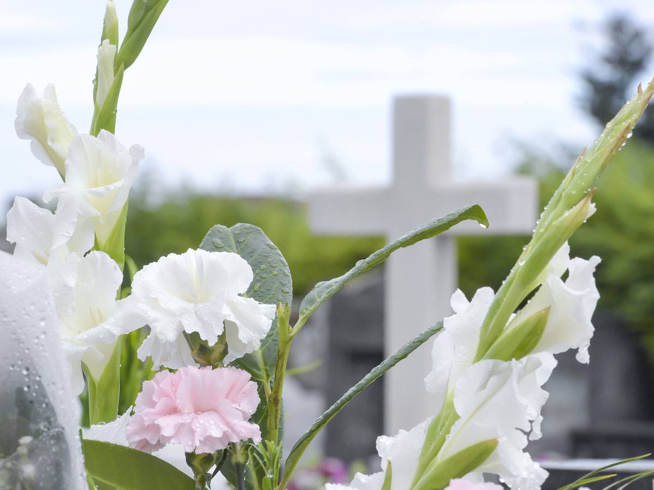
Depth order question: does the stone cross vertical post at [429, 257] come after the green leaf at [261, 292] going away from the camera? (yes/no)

Yes.

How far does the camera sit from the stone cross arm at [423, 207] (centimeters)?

Roughly 352.5 cm.

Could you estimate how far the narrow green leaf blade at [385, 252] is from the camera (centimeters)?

Roughly 64.5 cm.

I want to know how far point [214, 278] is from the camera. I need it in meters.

Roughly 0.628 m.

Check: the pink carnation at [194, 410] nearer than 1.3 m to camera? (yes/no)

Yes.

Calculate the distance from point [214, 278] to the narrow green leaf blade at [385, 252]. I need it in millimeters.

Roughly 82 mm.

